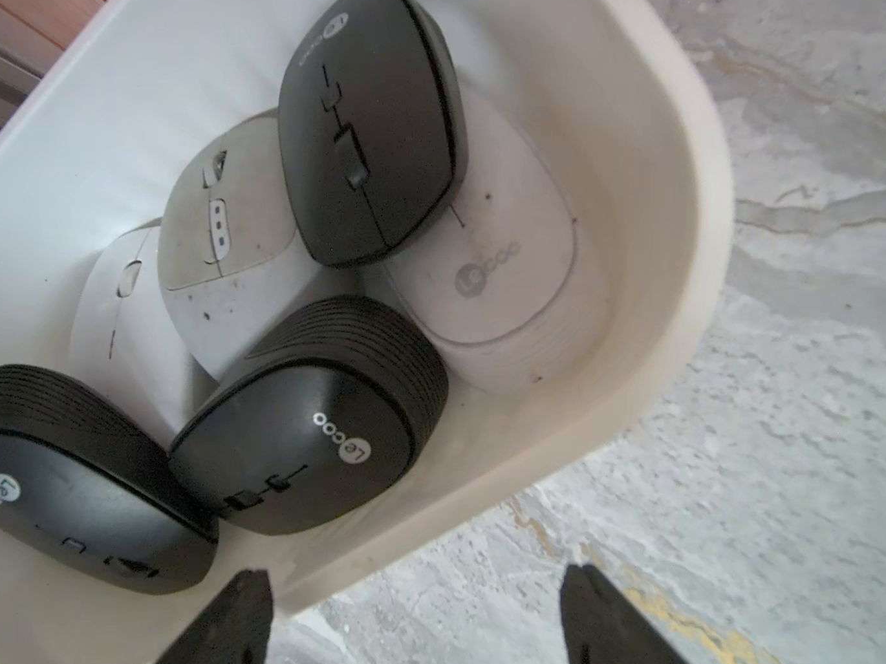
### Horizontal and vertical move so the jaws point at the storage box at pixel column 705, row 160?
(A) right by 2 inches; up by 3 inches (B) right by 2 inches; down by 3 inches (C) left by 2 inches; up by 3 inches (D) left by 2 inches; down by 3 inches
A

